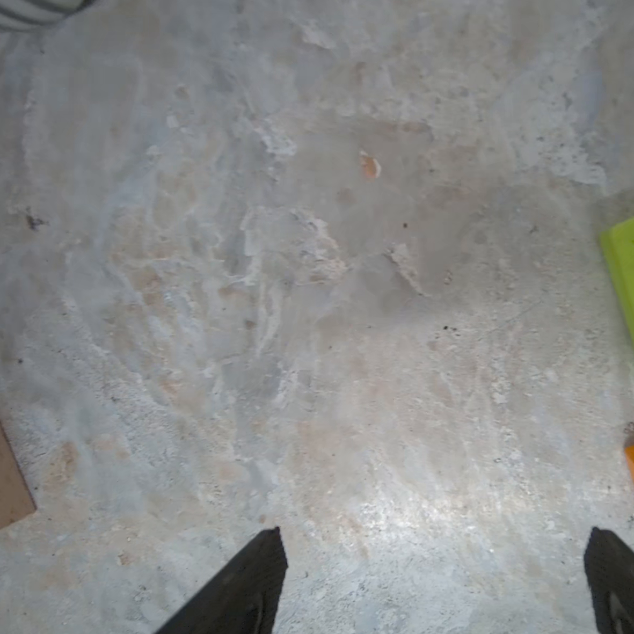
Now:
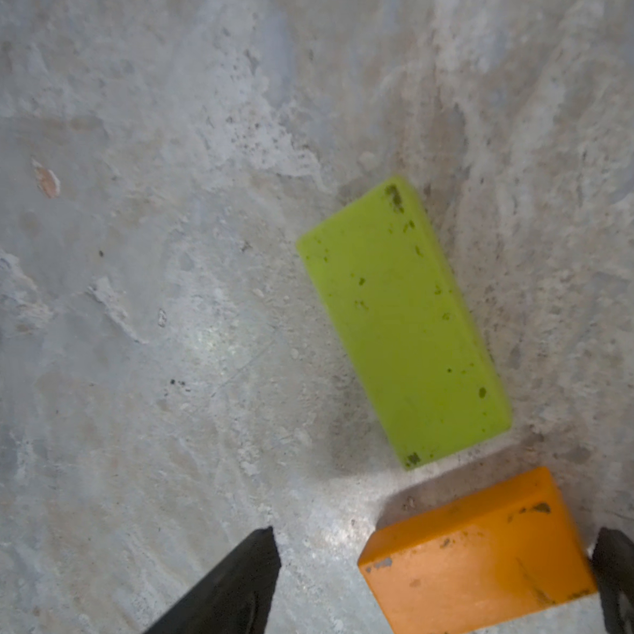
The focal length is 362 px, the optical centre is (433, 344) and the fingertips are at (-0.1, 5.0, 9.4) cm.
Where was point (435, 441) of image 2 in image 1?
out of view
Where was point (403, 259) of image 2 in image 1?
out of view
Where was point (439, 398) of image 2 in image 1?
out of view
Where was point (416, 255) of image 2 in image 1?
out of view
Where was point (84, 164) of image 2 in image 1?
[407, 157]
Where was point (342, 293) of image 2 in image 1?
out of view
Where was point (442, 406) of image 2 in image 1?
out of view
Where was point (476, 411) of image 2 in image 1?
out of view
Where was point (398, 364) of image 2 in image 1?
out of view
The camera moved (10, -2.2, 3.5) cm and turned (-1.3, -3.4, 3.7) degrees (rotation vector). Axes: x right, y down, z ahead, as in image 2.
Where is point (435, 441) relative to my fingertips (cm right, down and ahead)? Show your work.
Same point in image 1: out of view, so can't triangulate
Depth ≈ 8.9 cm
Right of the camera ≈ 0.1 cm
Down from the camera ≈ 2.2 cm
From the fingertips = (right, down, depth) − fingertips = (0.1, 2.2, 8.9) − (-0.1, 5.0, 9.4) = (0.2, -2.8, -0.5) cm
If I closed now, would that point be between the fingertips? no
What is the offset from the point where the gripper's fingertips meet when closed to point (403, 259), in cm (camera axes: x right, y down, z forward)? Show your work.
Same point in image 1: out of view, so can't triangulate
Depth ≈ 8.2 cm
Right of the camera = (x − centre x) × depth / focal length = (403 − 433) × 8.2 / 362 = -0.7 cm
Down from the camera = (y − centre y) × depth / focal length = (259 − 344) × 8.2 / 362 = -1.9 cm
From the fingertips = (right, down, depth) − fingertips = (-0.7, -1.9, 8.2) − (-0.1, 5.0, 9.4) = (-0.6, -6.9, -1.2) cm
If I closed now, would that point be between the fingertips? no
